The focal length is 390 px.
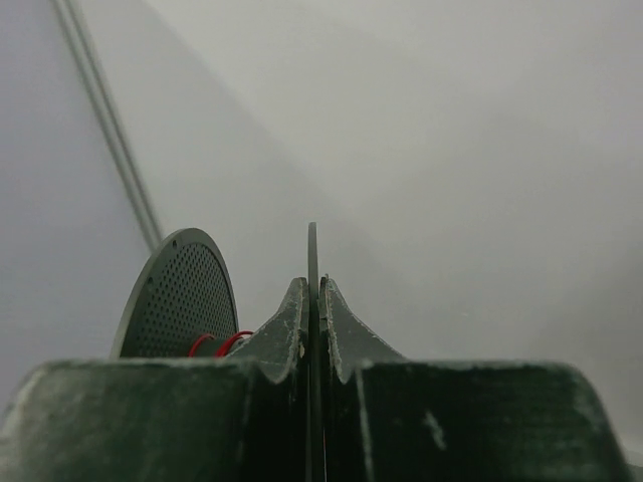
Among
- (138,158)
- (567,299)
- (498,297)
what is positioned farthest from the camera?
(138,158)

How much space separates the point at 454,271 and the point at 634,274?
0.693ft

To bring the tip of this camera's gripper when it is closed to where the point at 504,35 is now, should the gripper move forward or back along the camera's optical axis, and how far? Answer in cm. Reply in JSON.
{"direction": "forward", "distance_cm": 27.4}

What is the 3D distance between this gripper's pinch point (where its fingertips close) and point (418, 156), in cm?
41.8

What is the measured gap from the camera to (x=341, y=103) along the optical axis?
0.537 m

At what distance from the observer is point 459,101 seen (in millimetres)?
472

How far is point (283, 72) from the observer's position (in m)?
0.553

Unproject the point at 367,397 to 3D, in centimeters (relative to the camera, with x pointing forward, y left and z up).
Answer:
(3.2, -0.4, -1.3)

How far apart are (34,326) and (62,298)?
6.0 cm

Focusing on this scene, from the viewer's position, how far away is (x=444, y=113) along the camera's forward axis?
0.486m

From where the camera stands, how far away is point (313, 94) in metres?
0.548

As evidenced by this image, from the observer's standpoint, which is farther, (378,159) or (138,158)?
(138,158)

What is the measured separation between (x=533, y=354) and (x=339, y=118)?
0.448m

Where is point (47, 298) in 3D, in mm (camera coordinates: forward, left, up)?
(654, 458, -96)

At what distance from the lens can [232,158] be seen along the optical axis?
25.89 inches

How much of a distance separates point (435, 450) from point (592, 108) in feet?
1.662

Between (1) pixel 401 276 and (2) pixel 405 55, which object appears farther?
(1) pixel 401 276

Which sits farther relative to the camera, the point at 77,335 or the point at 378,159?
the point at 77,335

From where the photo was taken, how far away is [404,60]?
1.572 feet

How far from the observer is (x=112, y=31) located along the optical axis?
0.646m

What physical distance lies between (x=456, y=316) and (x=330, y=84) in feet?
1.286

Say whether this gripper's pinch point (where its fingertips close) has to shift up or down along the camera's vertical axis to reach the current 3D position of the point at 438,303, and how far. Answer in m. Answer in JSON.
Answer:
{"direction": "down", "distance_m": 0.079}

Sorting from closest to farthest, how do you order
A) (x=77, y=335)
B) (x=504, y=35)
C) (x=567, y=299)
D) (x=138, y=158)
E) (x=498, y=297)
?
(x=504, y=35)
(x=567, y=299)
(x=498, y=297)
(x=77, y=335)
(x=138, y=158)

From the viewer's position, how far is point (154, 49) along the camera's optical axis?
627 mm

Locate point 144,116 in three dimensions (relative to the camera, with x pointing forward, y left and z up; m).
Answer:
(0.701, 0.315, 0.224)

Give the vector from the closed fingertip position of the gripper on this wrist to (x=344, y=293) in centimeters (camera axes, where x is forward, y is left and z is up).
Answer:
(53.7, -4.5, -7.3)

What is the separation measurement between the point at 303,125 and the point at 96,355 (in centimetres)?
57.9
